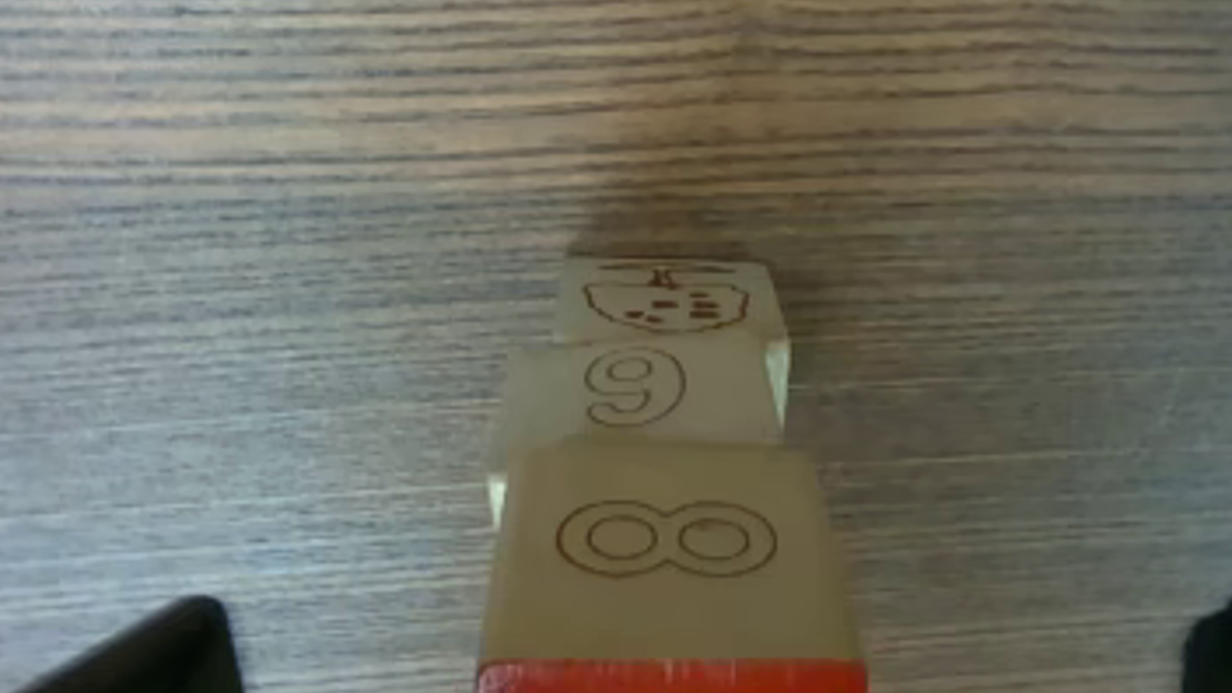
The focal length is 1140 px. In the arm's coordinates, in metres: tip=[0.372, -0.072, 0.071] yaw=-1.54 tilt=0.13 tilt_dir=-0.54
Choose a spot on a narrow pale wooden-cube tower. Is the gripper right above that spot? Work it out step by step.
Narrow pale wooden-cube tower: at (673, 659)
Spot straight below the gripper: (722, 657)
Error right in the image ~ -0.004 m
Error up in the image ~ 0.005 m
Image right, in the arm's axes = (cos(yaw), sin(yaw)) = (cos(-1.54), sin(-1.54)) = (0.031, -1.000)
Image up, in the arm's axes = (-sin(yaw), cos(yaw)) = (1.000, 0.031)
Move = error right * image right + error up * image up = -0.004 * (0.031, -1.000) + 0.005 * (1.000, 0.031) = (0.005, 0.004) m
New position = tip + move = (0.372, -0.072) + (0.005, 0.004) = (0.377, -0.068) m
Length of the move = sqrt(0.005**2 + 0.004**2) = 0.006 m
Lined up (within 0.02 m)? 0.006 < 0.02, so yes
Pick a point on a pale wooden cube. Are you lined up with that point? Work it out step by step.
Pale wooden cube: at (635, 299)
Spot straight below the gripper: (722, 657)
Error right in the image ~ -0.008 m
Error up in the image ~ 0.006 m
Image right, in the arm's axes = (cos(yaw), sin(yaw)) = (cos(-1.54), sin(-1.54)) = (0.031, -1.000)
Image up, in the arm's axes = (-sin(yaw), cos(yaw)) = (1.000, 0.031)
Move = error right * image right + error up * image up = -0.008 * (0.031, -1.000) + 0.006 * (1.000, 0.031) = (0.006, 0.008) m
New position = tip + move = (0.372, -0.072) + (0.006, 0.008) = (0.378, -0.064) m
Length of the move = sqrt(0.006**2 + 0.008**2) = 0.010 m
Lined up (within 0.02 m)? 0.010 < 0.02, so yes
